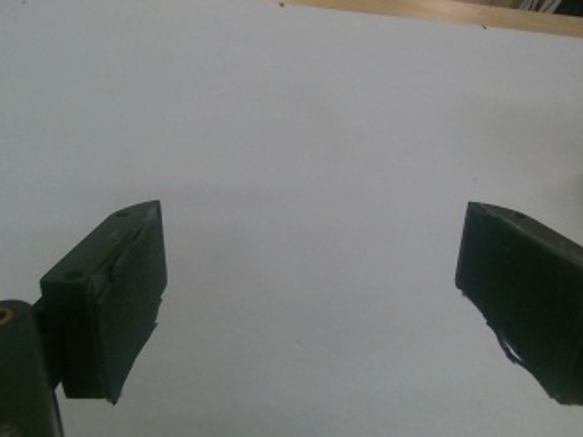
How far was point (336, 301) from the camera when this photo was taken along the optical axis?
0.561 feet

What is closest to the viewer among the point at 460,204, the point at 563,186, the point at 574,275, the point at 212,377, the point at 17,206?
the point at 574,275

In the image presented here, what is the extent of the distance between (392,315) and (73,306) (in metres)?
0.138

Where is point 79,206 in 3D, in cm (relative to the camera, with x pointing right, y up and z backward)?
(-9.4, 0.5, -17.0)

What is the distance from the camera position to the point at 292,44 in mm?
291

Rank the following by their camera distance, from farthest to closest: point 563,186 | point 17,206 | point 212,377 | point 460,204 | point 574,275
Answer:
point 563,186 → point 460,204 → point 17,206 → point 212,377 → point 574,275

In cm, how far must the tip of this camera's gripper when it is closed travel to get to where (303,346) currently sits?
6.5

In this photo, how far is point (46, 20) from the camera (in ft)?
0.808

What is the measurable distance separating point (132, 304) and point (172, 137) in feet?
0.487

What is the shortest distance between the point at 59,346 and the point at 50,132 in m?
0.165

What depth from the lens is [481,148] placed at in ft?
0.866

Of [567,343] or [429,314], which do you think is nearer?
[567,343]

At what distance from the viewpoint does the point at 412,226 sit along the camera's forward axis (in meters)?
0.208

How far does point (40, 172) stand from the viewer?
176 millimetres

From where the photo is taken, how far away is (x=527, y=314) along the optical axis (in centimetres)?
8.2

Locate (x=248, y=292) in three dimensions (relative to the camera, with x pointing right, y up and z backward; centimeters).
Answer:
(-1.8, -3.1, -16.4)

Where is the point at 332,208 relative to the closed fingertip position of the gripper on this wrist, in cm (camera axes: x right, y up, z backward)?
(1.6, 0.7, -9.1)

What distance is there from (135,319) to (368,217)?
147 mm

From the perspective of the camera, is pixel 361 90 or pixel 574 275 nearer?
pixel 574 275

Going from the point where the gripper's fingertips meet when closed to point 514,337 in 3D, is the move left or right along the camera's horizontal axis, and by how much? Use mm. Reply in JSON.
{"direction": "right", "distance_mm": 43}

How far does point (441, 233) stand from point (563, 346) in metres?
0.139

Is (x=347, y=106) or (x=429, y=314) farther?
(x=347, y=106)

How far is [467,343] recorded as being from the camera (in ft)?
0.568

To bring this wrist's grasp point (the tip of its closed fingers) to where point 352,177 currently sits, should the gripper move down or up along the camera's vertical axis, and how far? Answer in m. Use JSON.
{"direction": "up", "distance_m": 0.025}

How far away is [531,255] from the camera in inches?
3.24

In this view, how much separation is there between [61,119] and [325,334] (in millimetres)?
170

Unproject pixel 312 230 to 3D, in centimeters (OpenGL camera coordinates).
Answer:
(1.0, -0.6, -19.2)
